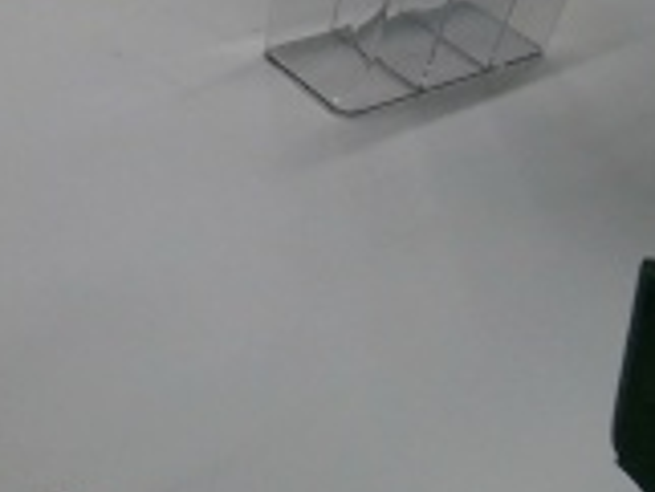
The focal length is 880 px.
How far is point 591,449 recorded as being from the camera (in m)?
0.267

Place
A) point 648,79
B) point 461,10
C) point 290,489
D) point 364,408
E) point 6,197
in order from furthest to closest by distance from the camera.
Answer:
point 648,79, point 461,10, point 6,197, point 364,408, point 290,489

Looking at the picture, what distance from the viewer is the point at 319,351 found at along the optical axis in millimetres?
272

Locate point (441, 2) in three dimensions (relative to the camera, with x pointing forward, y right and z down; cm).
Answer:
(35.6, 4.2, -9.4)

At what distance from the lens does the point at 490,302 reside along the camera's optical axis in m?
0.304

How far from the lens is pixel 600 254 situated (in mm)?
335

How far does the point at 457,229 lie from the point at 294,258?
0.208 feet

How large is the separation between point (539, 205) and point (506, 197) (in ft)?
0.039

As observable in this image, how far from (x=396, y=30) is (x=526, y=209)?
0.273ft

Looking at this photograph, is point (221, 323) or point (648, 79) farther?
point (648, 79)

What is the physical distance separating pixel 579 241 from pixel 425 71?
0.316 ft

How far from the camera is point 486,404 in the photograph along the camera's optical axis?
0.890 feet

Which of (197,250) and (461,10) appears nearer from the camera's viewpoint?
(197,250)

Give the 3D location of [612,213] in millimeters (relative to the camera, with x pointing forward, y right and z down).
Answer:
(354, 102, -12)

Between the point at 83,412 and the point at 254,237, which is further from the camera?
the point at 254,237

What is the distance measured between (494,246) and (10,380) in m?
0.175

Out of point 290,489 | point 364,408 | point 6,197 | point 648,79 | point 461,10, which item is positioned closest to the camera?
point 290,489

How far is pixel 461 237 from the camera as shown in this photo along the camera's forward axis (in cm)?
32.6

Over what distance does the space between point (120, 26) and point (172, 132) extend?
0.275 ft

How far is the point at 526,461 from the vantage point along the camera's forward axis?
10.18 inches

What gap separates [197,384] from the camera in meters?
0.252

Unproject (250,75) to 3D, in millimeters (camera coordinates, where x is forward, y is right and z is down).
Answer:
(382, -34, -74)

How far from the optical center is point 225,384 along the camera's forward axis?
0.834 ft
